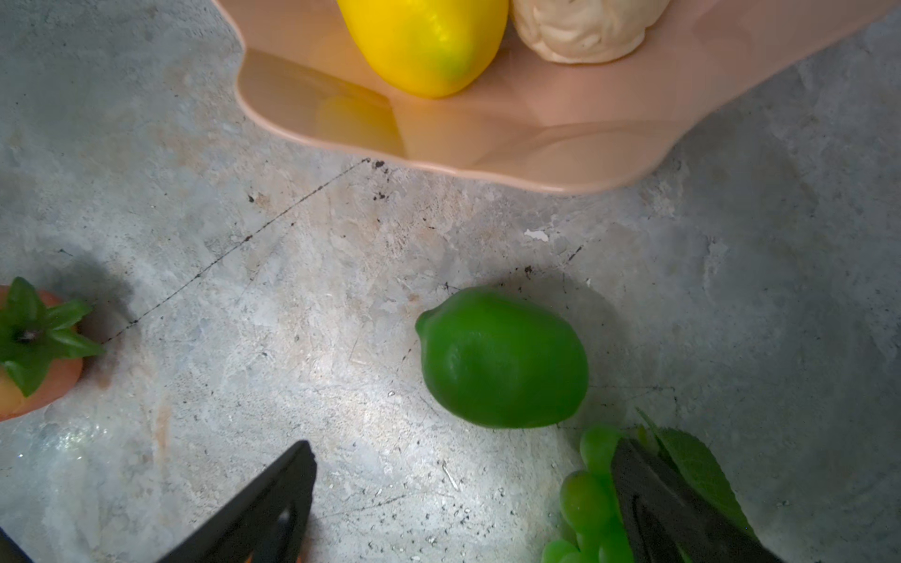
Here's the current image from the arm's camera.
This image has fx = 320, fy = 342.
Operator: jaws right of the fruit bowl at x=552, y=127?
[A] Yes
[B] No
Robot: [B] No
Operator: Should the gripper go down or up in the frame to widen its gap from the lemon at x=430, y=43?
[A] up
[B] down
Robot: [B] down
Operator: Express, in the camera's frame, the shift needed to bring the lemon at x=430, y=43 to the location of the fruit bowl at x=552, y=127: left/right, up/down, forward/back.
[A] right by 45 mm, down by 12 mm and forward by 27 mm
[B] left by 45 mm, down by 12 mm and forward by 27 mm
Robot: [A] right by 45 mm, down by 12 mm and forward by 27 mm
